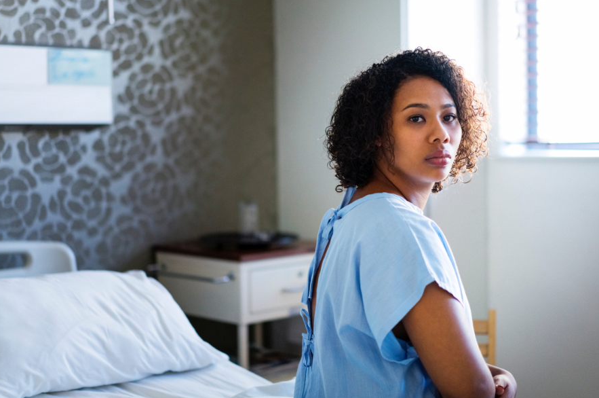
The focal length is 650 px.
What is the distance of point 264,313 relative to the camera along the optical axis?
8.20 feet

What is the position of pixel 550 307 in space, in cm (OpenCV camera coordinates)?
(80, 35, 208)

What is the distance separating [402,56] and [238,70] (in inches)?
67.3

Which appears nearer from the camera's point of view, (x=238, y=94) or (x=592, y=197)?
(x=592, y=197)

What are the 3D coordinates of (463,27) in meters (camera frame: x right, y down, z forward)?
(0.58, -0.60, 2.28)

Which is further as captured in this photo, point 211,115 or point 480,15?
point 211,115

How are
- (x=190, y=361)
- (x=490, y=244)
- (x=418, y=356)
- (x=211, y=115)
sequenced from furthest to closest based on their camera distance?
(x=211, y=115) > (x=490, y=244) > (x=190, y=361) > (x=418, y=356)

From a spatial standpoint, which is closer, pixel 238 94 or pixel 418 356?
pixel 418 356

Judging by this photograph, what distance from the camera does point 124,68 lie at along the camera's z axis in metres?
2.50

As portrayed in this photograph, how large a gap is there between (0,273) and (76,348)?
0.56 meters

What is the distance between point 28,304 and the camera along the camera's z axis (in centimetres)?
172

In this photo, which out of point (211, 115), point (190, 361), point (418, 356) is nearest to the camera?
point (418, 356)

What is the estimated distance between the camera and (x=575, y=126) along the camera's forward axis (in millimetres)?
2186

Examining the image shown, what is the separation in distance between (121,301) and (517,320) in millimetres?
1294

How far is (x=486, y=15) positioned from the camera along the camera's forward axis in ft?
7.57

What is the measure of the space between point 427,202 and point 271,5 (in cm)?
124

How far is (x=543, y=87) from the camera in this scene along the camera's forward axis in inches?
89.9

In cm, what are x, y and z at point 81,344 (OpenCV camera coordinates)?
(-58, 39, 172)

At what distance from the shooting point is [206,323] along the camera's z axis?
2.78 metres

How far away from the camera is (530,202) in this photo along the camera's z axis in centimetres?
215

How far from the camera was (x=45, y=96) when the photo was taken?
223 centimetres

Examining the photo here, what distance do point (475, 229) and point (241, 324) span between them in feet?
3.03

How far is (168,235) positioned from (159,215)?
0.32 feet
